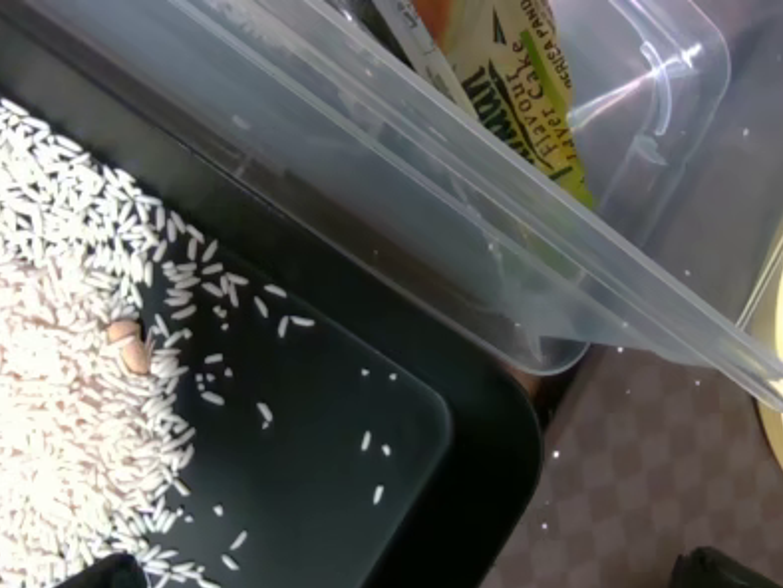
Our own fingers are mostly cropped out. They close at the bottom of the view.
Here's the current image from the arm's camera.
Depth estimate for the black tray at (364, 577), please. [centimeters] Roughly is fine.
~20 cm

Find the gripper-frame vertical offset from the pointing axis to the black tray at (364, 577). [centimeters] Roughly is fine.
8 cm down

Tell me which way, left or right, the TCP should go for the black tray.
Left

